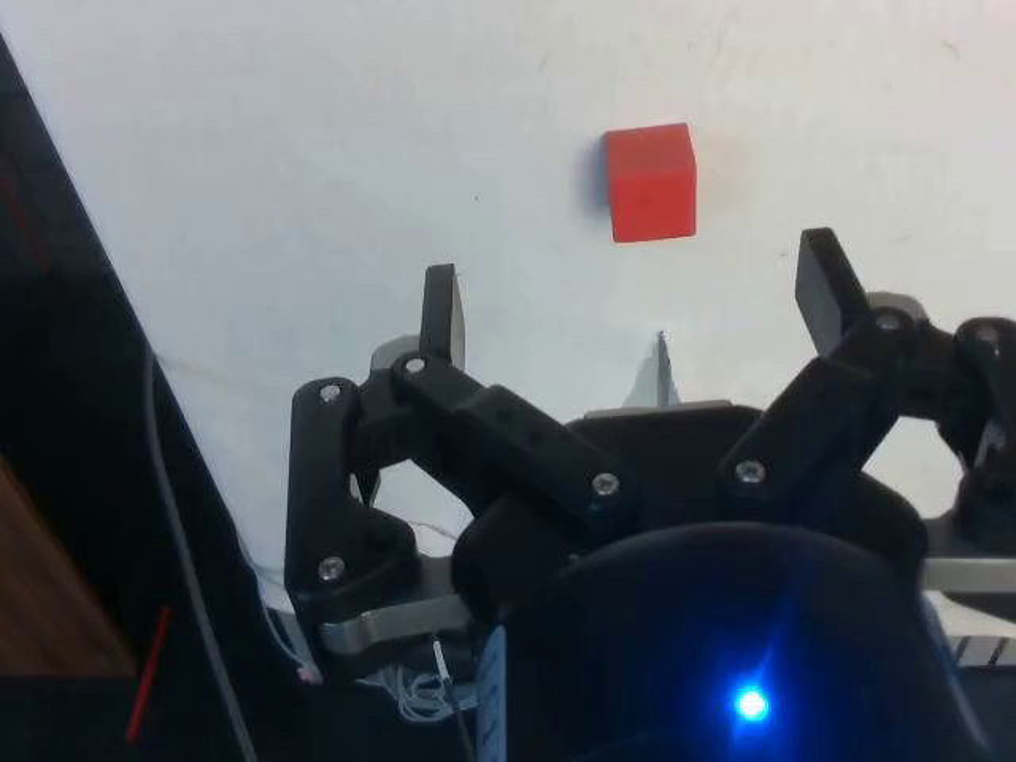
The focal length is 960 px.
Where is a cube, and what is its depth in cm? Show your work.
Pixel: (651, 181)
Edges: (647, 128), (658, 238)
Size in the image = sqrt((658 - 647)**2 + (238 - 128)**2) = 111 px
Real size ~ 6.5 cm
Depth = focal length * real size / size in the image = 960 * 6.5 / 111 = 56.2 cm
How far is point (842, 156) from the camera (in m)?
0.593
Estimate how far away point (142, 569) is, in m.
1.233
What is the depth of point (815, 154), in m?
0.592
